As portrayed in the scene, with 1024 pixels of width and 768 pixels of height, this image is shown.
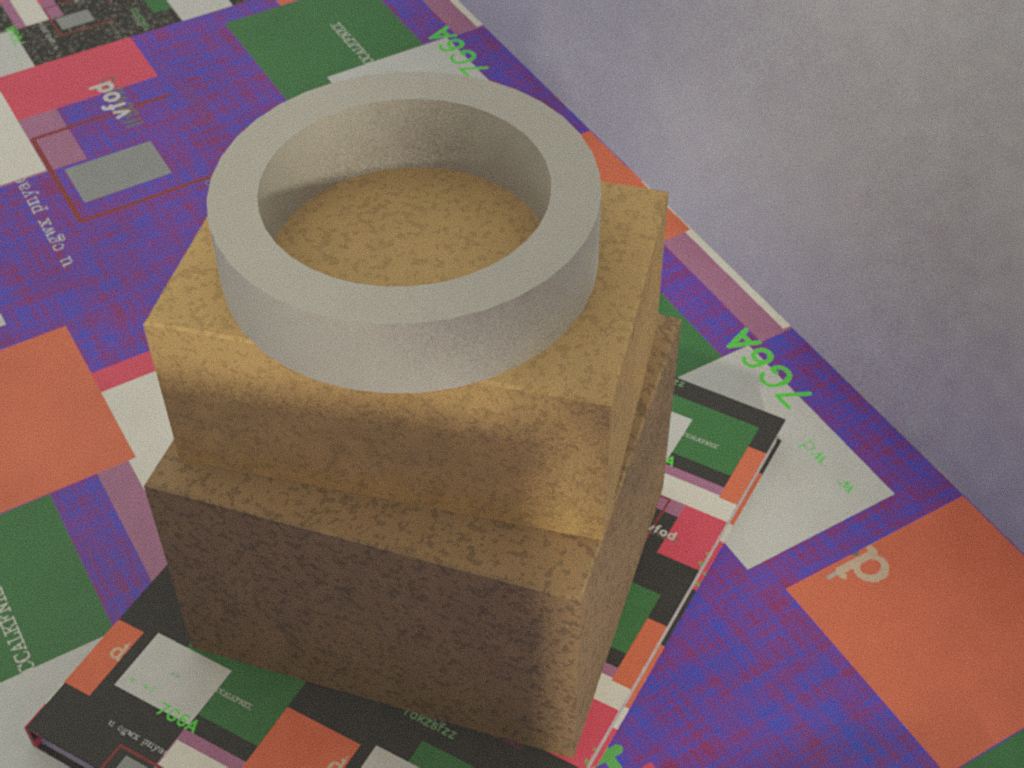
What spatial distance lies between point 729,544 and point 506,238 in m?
0.173

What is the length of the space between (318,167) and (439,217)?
1.45 inches

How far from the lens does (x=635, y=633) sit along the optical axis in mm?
480

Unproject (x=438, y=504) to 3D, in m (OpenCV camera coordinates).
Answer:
(-0.020, 0.033, 0.405)

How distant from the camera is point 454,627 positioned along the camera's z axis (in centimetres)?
41.6

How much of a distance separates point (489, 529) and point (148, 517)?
17.9cm

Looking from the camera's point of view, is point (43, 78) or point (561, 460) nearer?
point (561, 460)

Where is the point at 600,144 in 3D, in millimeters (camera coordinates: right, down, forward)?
(41, -111, 677)

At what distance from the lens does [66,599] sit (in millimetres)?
506

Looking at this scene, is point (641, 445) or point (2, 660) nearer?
point (641, 445)

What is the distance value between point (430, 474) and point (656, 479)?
121 mm

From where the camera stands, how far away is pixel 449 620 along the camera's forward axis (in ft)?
1.360

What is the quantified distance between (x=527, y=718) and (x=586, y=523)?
78 millimetres

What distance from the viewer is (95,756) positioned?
45.1 centimetres

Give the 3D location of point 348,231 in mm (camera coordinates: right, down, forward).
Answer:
(-45, -42, 403)

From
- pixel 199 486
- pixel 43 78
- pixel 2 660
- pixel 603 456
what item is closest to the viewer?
pixel 603 456

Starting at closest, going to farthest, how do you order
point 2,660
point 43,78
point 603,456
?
point 603,456
point 2,660
point 43,78

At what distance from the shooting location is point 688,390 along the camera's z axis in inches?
21.80

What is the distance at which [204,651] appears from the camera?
0.476 m

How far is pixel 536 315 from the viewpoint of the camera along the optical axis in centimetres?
36.0

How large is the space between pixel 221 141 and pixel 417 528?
335mm

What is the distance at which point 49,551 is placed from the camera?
1.707ft

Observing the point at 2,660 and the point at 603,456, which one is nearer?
the point at 603,456
